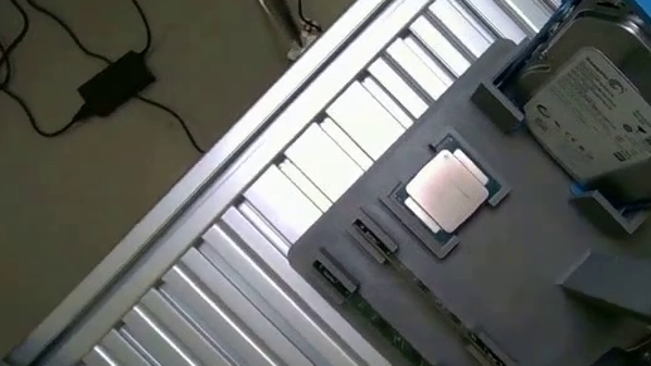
Input: Find the slatted worktop. Give the pixel, then the depth in inches. Not visible? Then just say NOT_FOUND.
Output: 231,282, 13.4 inches
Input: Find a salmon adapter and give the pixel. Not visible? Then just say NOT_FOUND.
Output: NOT_FOUND
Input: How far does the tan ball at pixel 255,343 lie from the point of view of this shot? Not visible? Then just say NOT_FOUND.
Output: NOT_FOUND
Input: Find a black power adapter and give the pixel. Not visible? Then just say NOT_FOUND.
Output: 116,82
Input: Tell me how far into the scene the grey holder block at pixel 534,255 sits, measured from the camera. Not visible? Then just say NOT_FOUND.
Output: 12.8 inches.
